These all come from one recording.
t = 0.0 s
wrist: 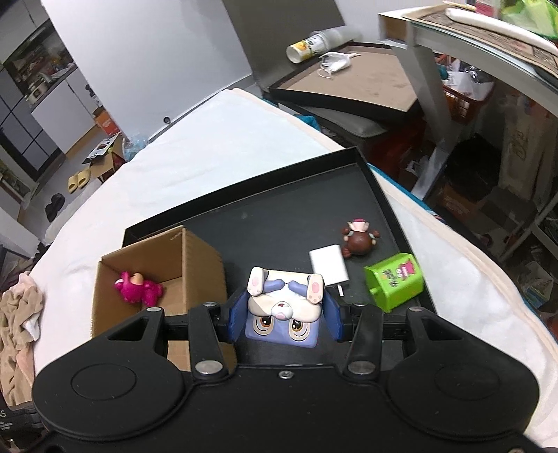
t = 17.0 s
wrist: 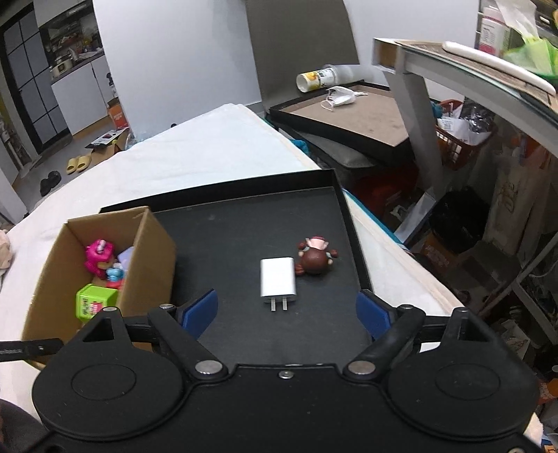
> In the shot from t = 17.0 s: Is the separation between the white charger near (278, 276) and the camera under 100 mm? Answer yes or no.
no
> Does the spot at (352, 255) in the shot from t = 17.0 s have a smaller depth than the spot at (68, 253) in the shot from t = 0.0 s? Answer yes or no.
yes
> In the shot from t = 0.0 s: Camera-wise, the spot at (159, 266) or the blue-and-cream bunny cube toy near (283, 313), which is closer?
the blue-and-cream bunny cube toy near (283, 313)
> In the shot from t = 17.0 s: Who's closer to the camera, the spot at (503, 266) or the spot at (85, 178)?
the spot at (85, 178)
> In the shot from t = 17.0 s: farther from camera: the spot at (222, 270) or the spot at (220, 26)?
the spot at (220, 26)
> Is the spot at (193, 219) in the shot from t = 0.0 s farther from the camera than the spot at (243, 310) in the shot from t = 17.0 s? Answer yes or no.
yes
